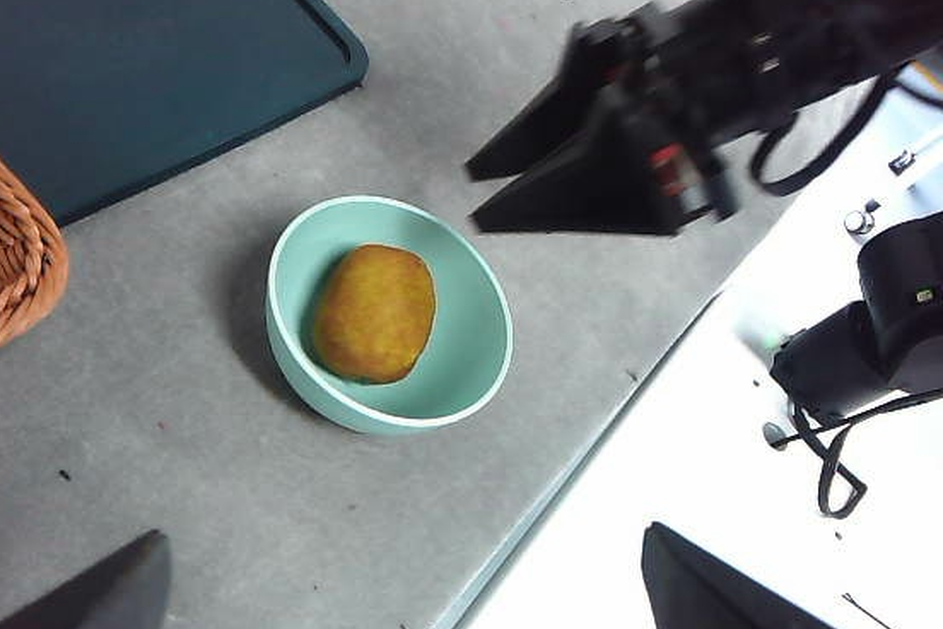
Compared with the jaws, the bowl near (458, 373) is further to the right in the image.
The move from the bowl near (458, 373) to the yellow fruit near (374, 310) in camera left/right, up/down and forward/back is 4.1 cm to the left, 3.0 cm up and 2.2 cm back.
